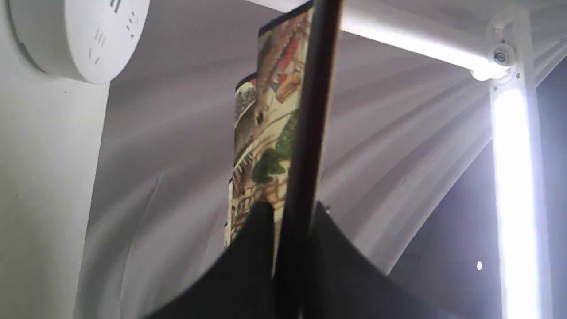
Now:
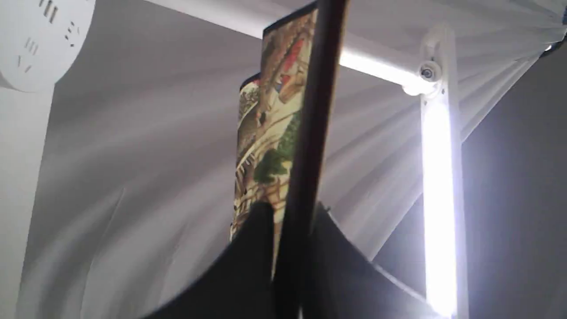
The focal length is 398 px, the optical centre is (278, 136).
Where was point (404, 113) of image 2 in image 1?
[440, 98]
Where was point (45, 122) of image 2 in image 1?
[103, 112]
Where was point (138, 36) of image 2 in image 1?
[171, 26]
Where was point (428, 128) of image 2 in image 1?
[500, 115]
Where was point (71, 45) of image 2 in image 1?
[132, 35]
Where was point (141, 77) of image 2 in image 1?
[174, 66]
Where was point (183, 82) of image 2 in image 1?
[215, 71]
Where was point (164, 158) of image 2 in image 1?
[197, 147]
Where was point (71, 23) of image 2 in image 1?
[132, 13]
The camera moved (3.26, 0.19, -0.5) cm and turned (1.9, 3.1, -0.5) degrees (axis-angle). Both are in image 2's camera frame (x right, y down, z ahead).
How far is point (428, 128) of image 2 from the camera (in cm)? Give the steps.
In image 1: (500, 115)
Lens distortion: small
Corrected for the turn = (500, 115) rotated by (-1.9, -3.1, 0.5) degrees = (472, 130)
Shift in x = 472 - 428 = 44 px
Pixels from centre = 472 - 278 = 194 px
Depth = (focal length * move right - pixels from centre * move ahead) / shift = (398 * 3.26 - 194 * (-0.5)) / 44 = (1297.48 - (-97)) / 44 = 1394.48 / 44 = 31.7 cm
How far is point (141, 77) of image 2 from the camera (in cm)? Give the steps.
In image 1: (174, 66)
Lens distortion: small
Corrected for the turn = (174, 66) rotated by (-1.9, -3.1, 0.5) degrees = (152, 78)
Shift in x = 152 - 141 = 11 px
Pixels from centre = 152 - 278 = -126 px
Depth = (focal length * move right - pixels from centre * move ahead) / shift = (398 * 3.26 - (-126) * (-0.5)) / 11 = (1297.48 - 63) / 11 = 1234.48 / 11 = 112.2 cm
